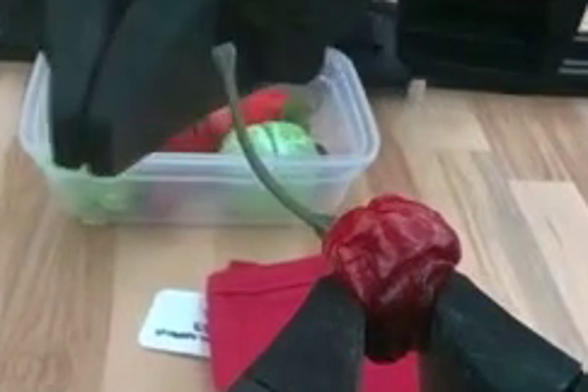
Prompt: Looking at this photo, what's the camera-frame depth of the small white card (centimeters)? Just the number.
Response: 34.6

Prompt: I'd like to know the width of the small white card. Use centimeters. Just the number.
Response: 2.6

